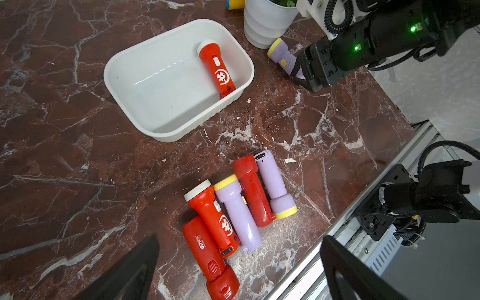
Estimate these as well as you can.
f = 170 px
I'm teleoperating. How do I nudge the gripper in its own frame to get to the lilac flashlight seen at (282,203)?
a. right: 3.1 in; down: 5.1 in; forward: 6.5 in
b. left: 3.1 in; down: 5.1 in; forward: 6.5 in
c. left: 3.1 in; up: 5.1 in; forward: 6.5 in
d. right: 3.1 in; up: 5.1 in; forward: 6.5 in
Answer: a. right: 3.1 in; down: 5.1 in; forward: 6.5 in
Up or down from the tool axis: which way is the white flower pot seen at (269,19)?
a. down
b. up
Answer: b. up
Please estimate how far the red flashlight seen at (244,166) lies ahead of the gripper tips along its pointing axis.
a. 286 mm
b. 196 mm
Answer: b. 196 mm
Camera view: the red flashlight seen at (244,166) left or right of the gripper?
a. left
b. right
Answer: b. right
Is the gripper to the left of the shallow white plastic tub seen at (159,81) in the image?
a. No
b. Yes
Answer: a. No
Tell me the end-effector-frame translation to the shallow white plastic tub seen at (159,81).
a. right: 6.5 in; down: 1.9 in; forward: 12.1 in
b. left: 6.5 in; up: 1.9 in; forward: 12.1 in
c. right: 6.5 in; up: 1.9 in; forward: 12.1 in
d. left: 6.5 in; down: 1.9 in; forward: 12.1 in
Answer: b. left: 6.5 in; up: 1.9 in; forward: 12.1 in
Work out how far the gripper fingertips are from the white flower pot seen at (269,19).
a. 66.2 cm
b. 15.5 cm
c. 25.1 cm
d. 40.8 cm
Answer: d. 40.8 cm
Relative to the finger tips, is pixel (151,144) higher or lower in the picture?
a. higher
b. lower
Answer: a. higher
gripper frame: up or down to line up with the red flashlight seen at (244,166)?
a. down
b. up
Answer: a. down
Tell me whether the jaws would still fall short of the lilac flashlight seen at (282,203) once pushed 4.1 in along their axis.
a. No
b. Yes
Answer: b. Yes
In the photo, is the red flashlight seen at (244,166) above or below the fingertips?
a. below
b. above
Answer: b. above
